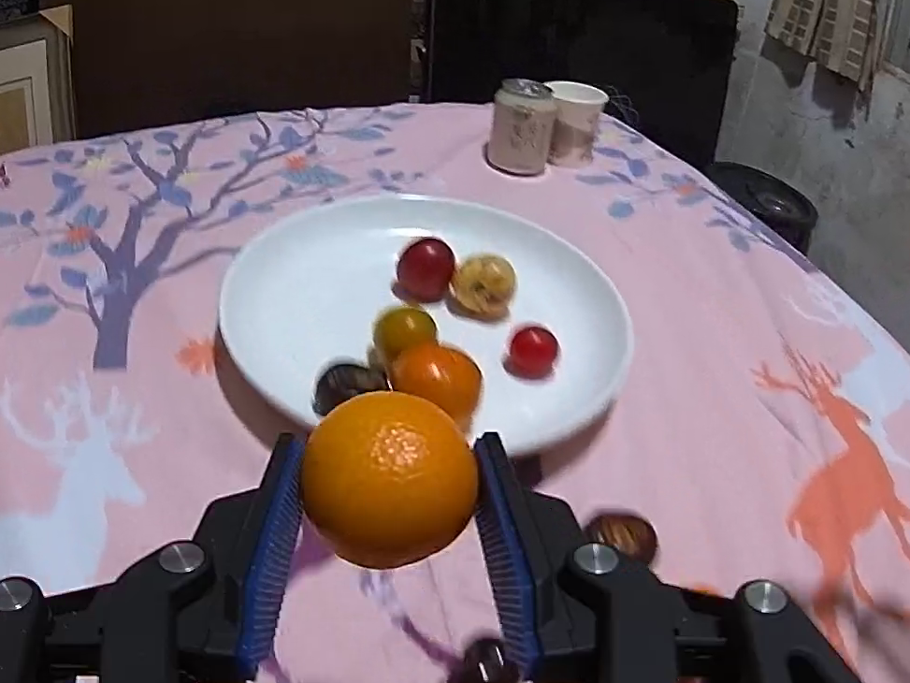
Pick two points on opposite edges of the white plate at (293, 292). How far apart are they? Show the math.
Physical span ≈ 25.3 cm
Opposite edges: (219, 293), (636, 346)
Span in the image = sqrt((636 - 219)^2 + (346 - 293)^2) = 420 px
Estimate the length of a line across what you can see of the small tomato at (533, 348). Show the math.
Physical span ≈ 3.4 cm
Opposite edges: (527, 380), (539, 324)
Span in the image = sqrt((539 - 527)^2 + (380 - 324)^2) = 57 px
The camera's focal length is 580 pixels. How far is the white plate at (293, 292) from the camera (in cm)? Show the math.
Depth = focal length * physical span / span in the image = 580 * 25.3 / 420 = 34.9 cm
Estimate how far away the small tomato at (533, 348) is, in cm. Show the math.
Depth = focal length * physical span / span in the image = 580 * 3.4 / 57 = 34.6 cm
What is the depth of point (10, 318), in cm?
35.3
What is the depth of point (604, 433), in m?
0.311
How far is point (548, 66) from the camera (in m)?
1.347
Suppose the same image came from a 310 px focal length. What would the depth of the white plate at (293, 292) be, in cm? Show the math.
Depth = focal length * physical span / span in the image = 310 * 25.3 / 420 = 18.7 cm
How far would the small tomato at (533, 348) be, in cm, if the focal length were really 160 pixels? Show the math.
Depth = focal length * physical span / span in the image = 160 * 3.4 / 57 = 9.5 cm
